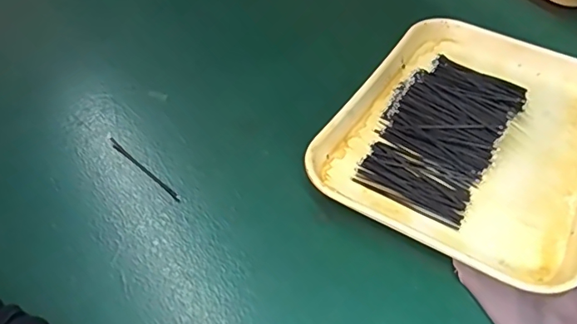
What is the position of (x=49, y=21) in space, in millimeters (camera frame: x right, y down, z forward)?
(-416, -245, 862)

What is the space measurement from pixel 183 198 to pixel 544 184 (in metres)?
0.31

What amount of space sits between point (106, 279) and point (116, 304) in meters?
0.02

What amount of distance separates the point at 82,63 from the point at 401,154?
0.69m

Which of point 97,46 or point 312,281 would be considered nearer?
point 312,281

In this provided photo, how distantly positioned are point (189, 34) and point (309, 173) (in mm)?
653

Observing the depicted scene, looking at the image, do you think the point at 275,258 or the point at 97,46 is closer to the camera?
the point at 275,258

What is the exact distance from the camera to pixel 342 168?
0.43 m

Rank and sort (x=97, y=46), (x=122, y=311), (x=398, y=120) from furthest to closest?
(x=97, y=46) > (x=398, y=120) > (x=122, y=311)

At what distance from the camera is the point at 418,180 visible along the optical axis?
0.41m

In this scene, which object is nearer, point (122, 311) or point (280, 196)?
point (122, 311)

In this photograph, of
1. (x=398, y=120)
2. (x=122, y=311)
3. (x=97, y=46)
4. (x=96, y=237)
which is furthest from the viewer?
(x=97, y=46)

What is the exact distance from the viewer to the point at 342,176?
0.42m

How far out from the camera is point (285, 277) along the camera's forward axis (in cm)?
35.9

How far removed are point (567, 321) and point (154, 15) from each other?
82.1cm

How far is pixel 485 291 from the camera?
35.1 centimetres

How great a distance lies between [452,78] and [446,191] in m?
0.15

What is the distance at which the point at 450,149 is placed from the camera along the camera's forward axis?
435 mm

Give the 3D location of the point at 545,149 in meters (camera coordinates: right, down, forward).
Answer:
(0.237, -0.012, 0.446)

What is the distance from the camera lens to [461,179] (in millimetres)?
416

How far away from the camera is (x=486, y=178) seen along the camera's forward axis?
0.42 meters

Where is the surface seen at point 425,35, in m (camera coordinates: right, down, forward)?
(0.155, -0.144, 0.551)

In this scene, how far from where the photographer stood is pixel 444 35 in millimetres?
553
